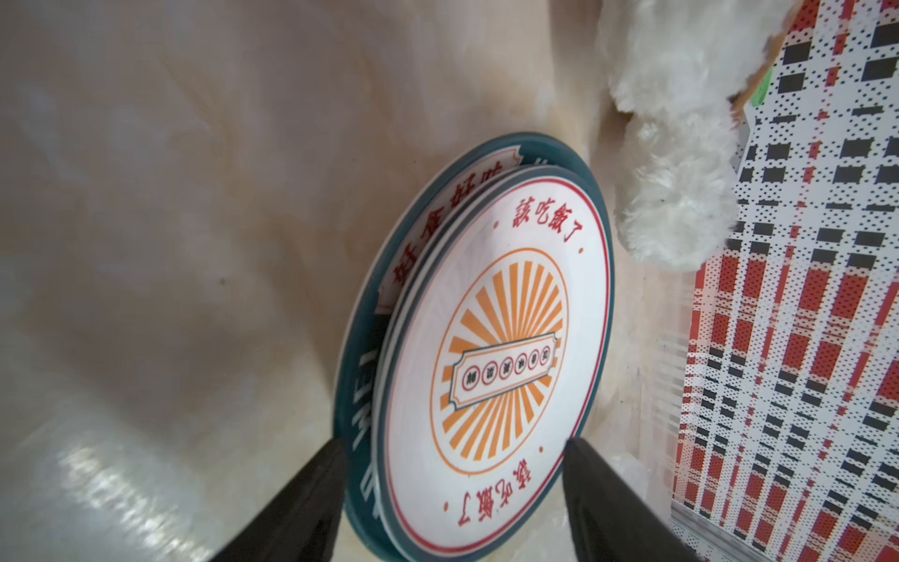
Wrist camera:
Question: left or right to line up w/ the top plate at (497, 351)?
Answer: right

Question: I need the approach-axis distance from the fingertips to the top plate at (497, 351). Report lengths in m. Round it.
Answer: ~0.07 m

